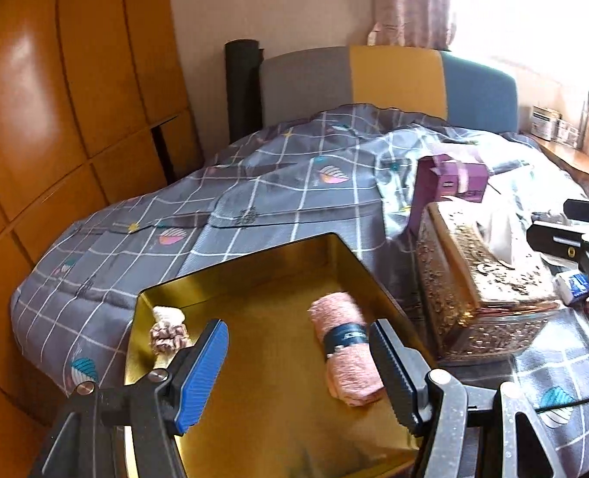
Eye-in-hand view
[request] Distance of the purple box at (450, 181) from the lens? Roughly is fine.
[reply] 310 mm.
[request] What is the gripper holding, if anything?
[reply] Nothing, its fingers are open
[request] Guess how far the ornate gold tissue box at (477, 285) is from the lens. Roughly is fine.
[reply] 180 mm.
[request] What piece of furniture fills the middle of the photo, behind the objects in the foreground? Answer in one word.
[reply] Bed
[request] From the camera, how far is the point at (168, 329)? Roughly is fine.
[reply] 266 mm.
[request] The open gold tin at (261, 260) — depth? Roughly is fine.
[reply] 343 mm.
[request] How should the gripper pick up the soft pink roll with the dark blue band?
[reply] Grip gently around its middle
